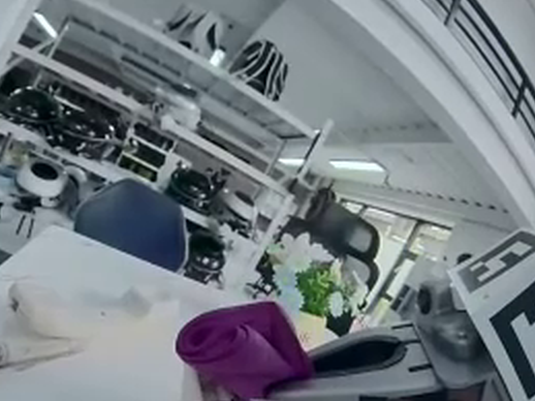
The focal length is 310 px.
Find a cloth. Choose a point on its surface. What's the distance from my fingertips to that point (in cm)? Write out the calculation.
Where the fingertips would meet: at (250, 384), depth ≈ 11.0 cm
Cloth: at (238, 350), depth ≈ 18.6 cm
Ahead = object depth - fingertip depth = 18.6 - 11.0 = 7.6 cm
Right of the fingertips ≈ -0.2 cm
Down from the fingertips ≈ 1.4 cm
Total distance = sqrt(ahead^2 + right^2 + down^2) = sqrt(7.6^2 + (-0.2)^2 + 1.4^2) = 7.7 cm
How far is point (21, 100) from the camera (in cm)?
156.0
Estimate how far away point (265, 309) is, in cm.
21.0
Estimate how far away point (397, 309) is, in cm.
391.5
